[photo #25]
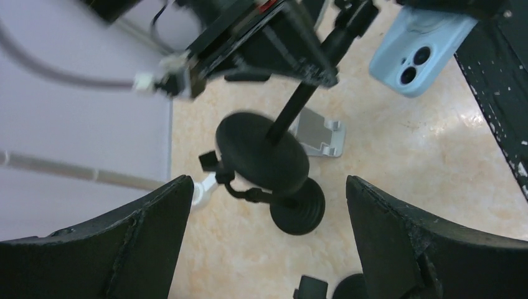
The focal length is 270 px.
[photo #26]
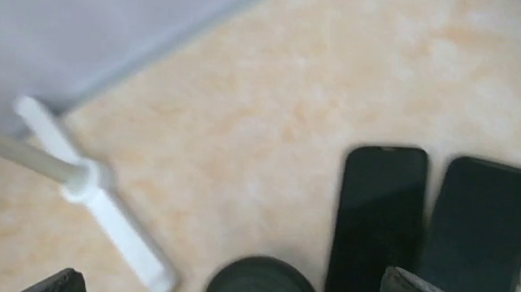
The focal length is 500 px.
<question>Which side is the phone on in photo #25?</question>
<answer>Right</answer>
